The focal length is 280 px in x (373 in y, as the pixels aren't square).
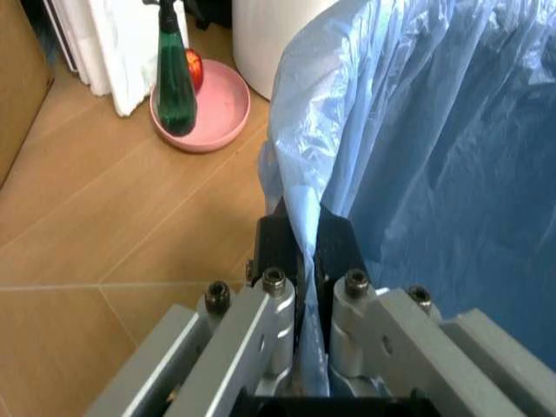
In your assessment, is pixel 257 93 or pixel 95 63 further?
pixel 257 93

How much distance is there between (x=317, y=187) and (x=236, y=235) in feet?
1.343

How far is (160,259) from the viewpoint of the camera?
474 mm

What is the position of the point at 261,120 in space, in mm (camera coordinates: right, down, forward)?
(-33, -156, 649)

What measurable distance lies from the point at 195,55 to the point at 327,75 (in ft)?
1.790

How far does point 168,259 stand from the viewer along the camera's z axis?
47.6 cm

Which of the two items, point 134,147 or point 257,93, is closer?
point 134,147

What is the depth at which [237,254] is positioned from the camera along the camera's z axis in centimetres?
49.7

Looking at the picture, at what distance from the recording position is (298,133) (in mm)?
119

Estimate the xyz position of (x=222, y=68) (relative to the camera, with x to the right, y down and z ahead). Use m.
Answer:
(-0.124, -0.252, 0.663)

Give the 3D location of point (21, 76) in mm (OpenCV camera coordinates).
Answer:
(-469, -185, 518)

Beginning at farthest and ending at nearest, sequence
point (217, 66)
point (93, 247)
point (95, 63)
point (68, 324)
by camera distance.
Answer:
point (217, 66) → point (95, 63) → point (93, 247) → point (68, 324)

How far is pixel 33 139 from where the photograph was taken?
1.776ft

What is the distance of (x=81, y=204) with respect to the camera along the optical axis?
0.497 meters

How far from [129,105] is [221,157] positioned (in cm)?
20.9

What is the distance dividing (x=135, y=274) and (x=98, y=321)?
71mm

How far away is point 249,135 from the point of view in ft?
2.043

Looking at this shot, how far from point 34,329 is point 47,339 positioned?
2.3cm

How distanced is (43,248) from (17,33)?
0.305 metres

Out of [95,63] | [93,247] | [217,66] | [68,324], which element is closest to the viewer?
[68,324]

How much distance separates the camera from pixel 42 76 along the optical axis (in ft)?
1.879

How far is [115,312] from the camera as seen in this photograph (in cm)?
42.9

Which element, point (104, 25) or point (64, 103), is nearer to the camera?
point (104, 25)
